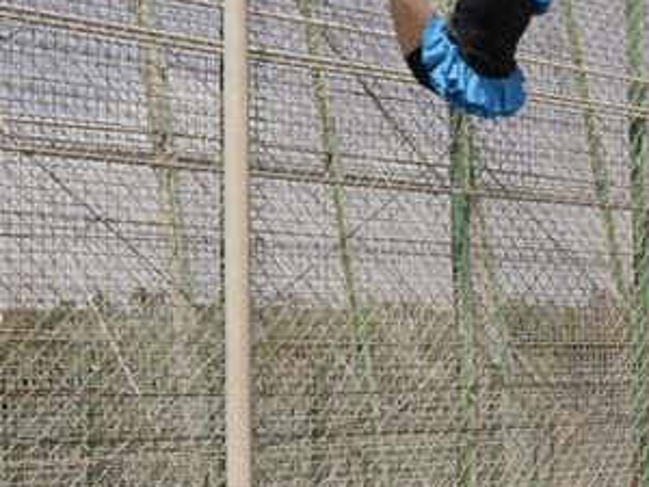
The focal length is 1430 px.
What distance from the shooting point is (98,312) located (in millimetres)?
4567

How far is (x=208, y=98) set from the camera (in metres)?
4.51

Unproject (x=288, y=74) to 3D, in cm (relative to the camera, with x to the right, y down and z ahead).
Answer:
(-11, -53, 453)

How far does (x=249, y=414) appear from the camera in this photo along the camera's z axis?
381 centimetres

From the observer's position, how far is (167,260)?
4.54m

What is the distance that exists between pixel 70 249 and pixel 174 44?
74cm

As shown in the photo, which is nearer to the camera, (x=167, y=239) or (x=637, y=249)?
(x=167, y=239)

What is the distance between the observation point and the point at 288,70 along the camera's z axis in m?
4.52

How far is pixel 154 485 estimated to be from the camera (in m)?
4.43

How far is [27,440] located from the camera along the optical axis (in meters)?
4.40

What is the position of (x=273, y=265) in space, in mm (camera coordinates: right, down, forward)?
(-158, 67, 4497)

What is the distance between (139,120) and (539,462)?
1.95 metres

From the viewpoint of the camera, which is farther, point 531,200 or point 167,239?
point 531,200

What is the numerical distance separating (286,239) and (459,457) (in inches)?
45.8

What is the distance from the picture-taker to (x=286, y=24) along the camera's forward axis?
461cm

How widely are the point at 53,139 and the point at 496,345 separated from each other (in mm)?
1829

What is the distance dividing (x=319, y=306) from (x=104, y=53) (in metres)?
1.06

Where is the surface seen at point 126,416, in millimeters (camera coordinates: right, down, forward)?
(-615, 538, 4507)

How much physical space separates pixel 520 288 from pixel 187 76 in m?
1.69

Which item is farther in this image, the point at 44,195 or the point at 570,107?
the point at 570,107

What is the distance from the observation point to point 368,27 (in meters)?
4.98
